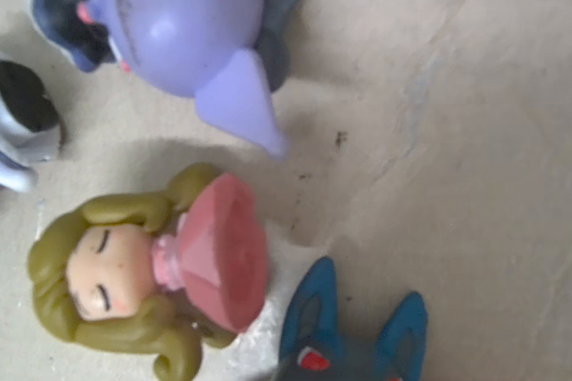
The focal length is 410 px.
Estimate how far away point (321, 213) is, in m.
0.109
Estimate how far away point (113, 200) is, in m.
0.095
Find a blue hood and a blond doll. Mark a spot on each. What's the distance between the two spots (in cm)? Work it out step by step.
Blue hood: at (335, 373), depth ≈ 8.8 cm
Blond doll: at (123, 269), depth ≈ 8.9 cm
Gap across the image ≈ 5.0 cm
Depth gap = 8.9 − 8.8 = 0.1 cm
Total distance = √(gap across the image² + depth gap²) = √(5.0² + 0.1²) = 5.0 cm
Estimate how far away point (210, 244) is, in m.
0.078
